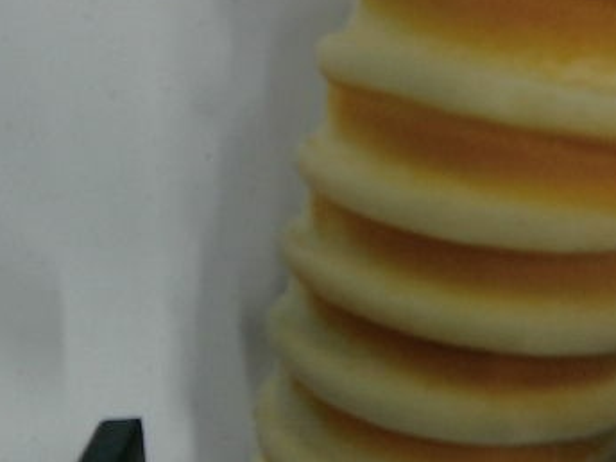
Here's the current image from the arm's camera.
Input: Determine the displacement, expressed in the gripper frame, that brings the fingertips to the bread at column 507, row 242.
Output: 1.1 cm right, 4.9 cm up and 4.7 cm back, relative to the hand.
